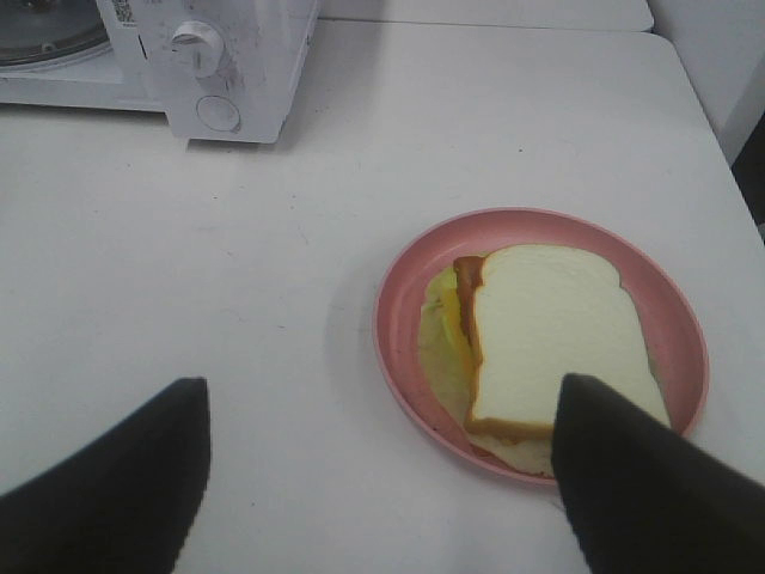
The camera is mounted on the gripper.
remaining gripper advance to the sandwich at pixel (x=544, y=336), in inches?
8.5 inches
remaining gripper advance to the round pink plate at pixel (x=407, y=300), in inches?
11.3 inches
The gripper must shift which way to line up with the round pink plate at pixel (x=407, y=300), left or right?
Right
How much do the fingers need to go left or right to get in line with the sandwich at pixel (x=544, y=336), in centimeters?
10.1 centimeters to the right
